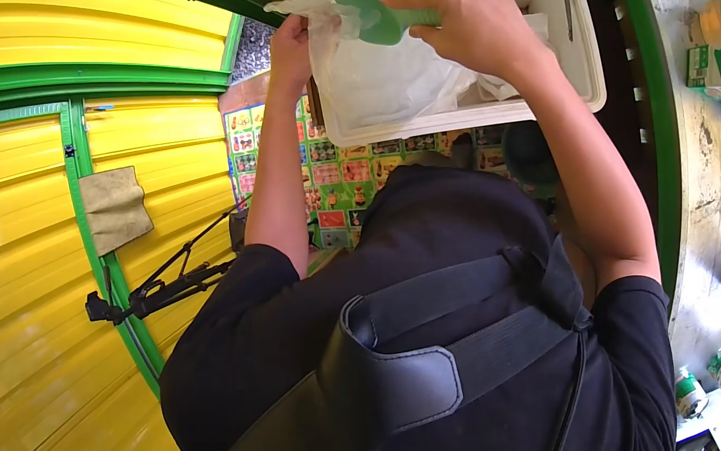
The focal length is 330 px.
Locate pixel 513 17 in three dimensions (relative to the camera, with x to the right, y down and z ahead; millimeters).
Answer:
(126, -175, 220)

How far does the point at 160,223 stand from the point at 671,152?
150.4 cm

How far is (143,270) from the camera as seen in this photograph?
102.0cm

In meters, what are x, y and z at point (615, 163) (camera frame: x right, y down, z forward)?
(0.225, -0.052, 0.228)

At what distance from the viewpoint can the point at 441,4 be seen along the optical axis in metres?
0.225

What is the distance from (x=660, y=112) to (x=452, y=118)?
0.371m

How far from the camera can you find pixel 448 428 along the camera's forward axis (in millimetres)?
149

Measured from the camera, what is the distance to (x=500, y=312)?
21.5 cm

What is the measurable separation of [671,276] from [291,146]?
2.232ft

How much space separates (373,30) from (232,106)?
1364 millimetres

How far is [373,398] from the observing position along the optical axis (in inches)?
6.19

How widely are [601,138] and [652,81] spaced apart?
0.329 meters

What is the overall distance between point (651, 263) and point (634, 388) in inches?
5.32

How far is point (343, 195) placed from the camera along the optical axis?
1451 millimetres

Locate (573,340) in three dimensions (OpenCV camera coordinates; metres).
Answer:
(0.148, 0.085, 0.191)

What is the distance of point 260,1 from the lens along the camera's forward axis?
639 mm

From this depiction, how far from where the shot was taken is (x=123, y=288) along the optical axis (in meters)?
0.905

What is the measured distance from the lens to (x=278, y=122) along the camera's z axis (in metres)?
0.405
